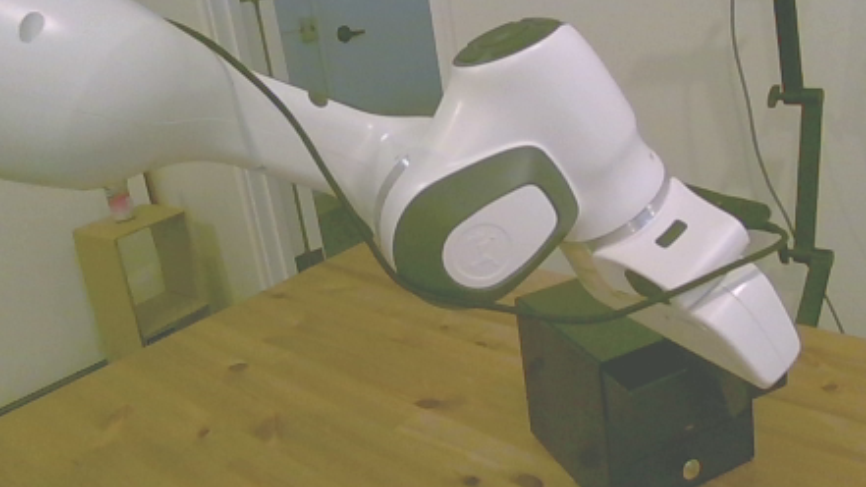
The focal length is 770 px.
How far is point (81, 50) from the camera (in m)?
0.346
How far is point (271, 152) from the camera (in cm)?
49.8
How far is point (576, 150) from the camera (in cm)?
44.8
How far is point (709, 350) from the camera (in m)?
0.501
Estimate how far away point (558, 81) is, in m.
0.437
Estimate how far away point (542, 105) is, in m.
0.437
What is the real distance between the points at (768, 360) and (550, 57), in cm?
22.1
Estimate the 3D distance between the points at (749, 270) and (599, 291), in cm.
16.5
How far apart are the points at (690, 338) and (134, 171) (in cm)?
35.5
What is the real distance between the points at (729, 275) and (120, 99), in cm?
34.3
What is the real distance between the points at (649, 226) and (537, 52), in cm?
13.1
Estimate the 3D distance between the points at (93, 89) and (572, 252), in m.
0.289
